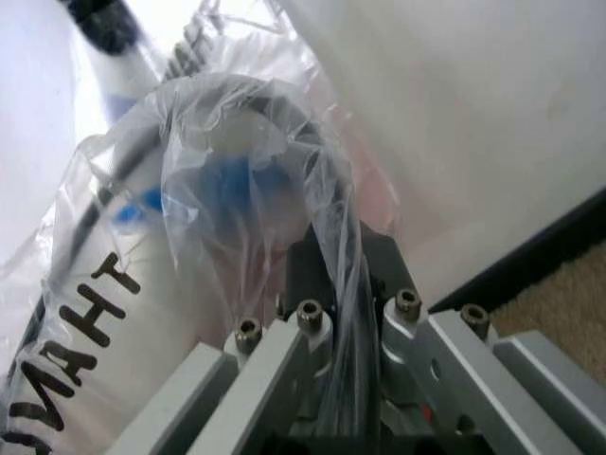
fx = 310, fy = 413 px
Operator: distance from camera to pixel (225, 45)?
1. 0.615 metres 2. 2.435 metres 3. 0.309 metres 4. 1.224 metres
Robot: 3
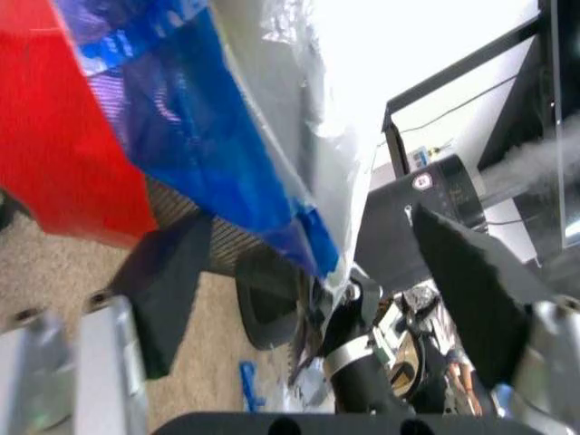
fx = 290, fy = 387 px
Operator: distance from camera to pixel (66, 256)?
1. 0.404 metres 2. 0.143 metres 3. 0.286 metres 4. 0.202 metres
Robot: 1
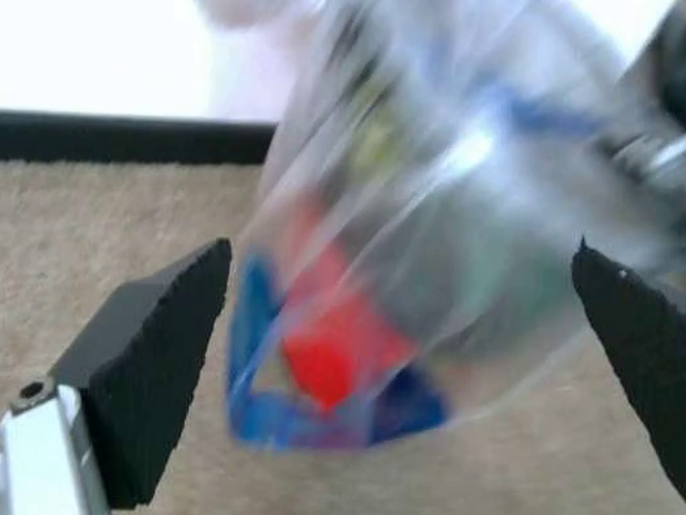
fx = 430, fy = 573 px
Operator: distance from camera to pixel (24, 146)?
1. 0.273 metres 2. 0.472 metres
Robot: 2
